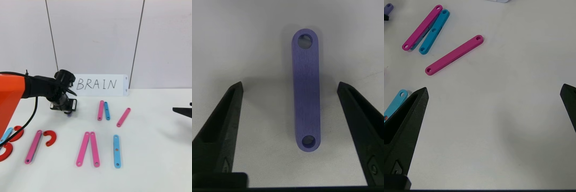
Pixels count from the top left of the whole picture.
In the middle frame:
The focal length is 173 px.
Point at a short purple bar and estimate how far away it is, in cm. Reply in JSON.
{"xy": [306, 91], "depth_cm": 11.9}
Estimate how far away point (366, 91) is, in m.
0.13
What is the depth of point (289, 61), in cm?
12.5
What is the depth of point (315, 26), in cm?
12.2
